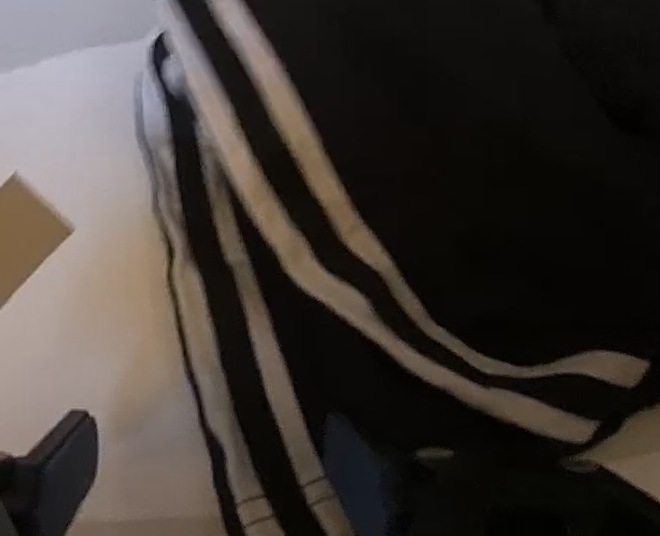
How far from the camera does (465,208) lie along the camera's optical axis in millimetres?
159

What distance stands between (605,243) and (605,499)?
79mm

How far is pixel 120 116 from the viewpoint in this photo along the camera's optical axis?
232 millimetres

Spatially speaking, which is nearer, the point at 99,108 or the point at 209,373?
the point at 209,373

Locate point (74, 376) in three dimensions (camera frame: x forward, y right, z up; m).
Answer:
(0.179, -0.072, -0.031)

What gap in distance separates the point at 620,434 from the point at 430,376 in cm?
5.8

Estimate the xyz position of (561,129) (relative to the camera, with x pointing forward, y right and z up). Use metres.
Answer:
(0.154, 0.057, 0.033)

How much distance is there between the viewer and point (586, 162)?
151 mm

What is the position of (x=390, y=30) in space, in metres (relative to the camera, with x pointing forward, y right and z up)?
(0.168, 0.017, 0.062)

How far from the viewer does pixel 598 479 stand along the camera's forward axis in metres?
0.093

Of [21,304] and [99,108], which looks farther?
[99,108]

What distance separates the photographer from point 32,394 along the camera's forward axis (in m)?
0.176

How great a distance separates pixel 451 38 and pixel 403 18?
0.046 ft

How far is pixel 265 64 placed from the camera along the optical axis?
0.570 feet

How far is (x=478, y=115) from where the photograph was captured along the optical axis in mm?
159

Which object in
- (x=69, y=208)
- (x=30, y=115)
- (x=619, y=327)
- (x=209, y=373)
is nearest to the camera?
(x=619, y=327)

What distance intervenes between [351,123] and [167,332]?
7.7 cm

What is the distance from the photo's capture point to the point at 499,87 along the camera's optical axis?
6.25 inches

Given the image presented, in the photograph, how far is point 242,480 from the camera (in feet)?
0.521

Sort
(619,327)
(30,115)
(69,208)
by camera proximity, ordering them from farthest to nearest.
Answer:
(30,115) → (69,208) → (619,327)

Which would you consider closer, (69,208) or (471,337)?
(471,337)

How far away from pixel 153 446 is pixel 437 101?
11.5 cm
